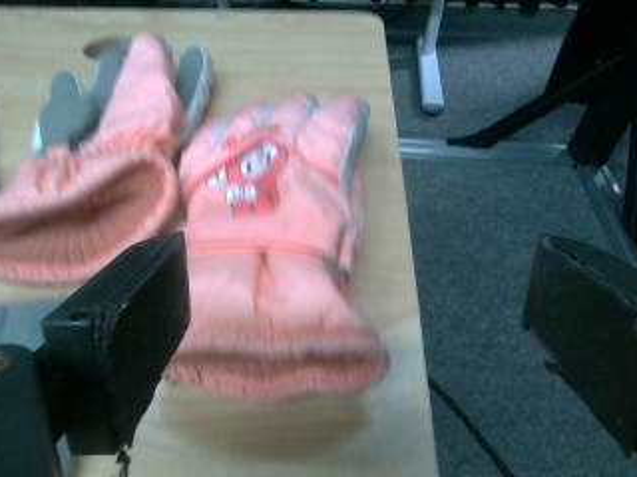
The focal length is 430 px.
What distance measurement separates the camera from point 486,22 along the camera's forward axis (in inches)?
71.60

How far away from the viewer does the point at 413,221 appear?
3.480 feet

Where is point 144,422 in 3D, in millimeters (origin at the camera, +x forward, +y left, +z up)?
(172, 70, -74)

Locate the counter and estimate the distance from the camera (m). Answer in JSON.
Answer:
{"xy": [291, 50], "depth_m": 0.385}

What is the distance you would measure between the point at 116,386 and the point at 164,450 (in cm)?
12.2

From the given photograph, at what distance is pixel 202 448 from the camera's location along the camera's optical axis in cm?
16.6

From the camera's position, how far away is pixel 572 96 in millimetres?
1096

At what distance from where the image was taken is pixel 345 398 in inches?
7.07

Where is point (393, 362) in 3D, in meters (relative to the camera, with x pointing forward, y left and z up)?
(0.190, -0.033, -0.055)

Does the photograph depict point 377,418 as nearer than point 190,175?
Yes

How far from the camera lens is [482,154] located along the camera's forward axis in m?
1.23

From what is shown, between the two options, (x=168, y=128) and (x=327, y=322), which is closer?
(x=327, y=322)

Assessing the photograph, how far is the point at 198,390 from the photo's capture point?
181mm

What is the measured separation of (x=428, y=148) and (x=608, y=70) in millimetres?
451

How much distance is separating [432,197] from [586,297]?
1079 millimetres

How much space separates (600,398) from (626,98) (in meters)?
1.25

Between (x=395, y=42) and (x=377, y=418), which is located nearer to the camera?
(x=377, y=418)

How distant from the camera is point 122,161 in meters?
0.20
